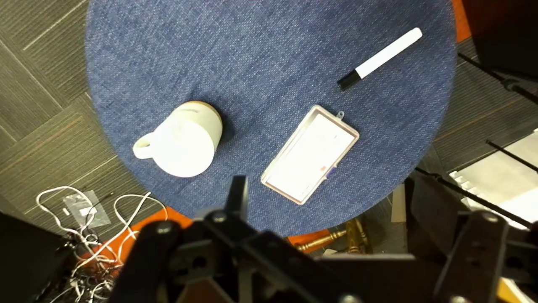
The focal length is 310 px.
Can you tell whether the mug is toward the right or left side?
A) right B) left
B

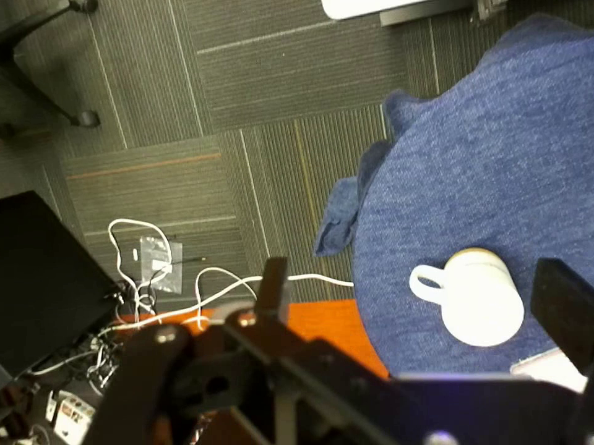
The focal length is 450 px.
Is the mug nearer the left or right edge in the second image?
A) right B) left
A

